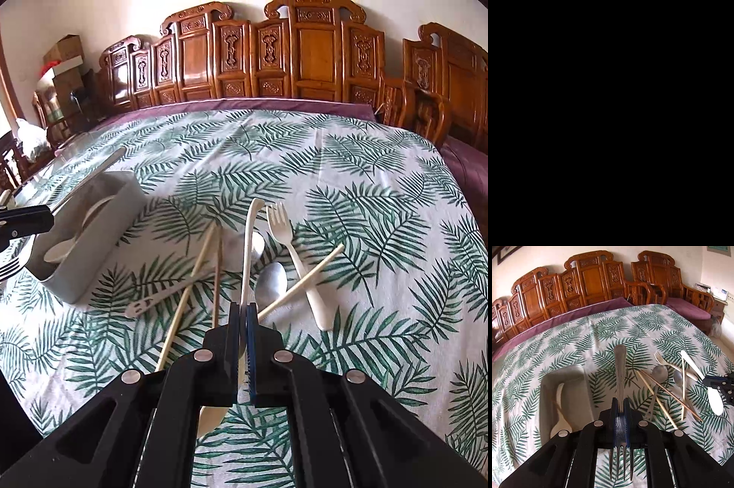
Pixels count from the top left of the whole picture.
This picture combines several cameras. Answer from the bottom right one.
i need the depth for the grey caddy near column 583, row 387 11.3 inches
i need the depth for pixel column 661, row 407 9.1 inches
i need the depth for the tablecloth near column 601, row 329 18.6 inches
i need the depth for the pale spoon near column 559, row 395 10.2 inches
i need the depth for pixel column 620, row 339 16.0 inches
